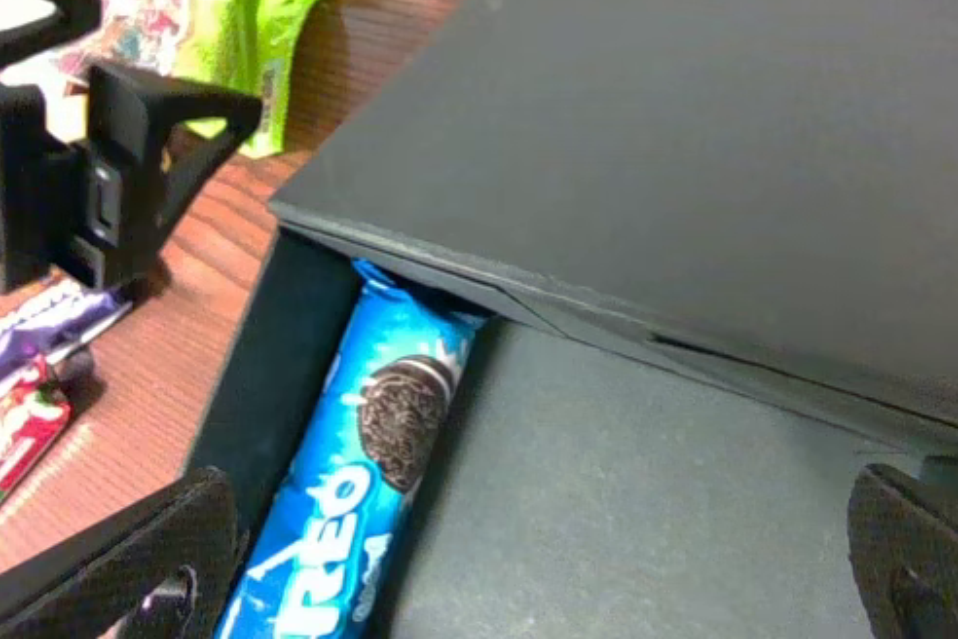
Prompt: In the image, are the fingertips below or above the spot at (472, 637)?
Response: Above.

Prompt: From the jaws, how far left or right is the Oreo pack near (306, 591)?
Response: Left by 0.071 m.

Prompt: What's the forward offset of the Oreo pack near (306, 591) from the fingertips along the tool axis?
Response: Approximately 0.068 m.

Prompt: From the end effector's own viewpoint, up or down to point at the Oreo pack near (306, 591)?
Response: Down.

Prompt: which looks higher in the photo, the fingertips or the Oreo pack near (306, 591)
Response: The fingertips.

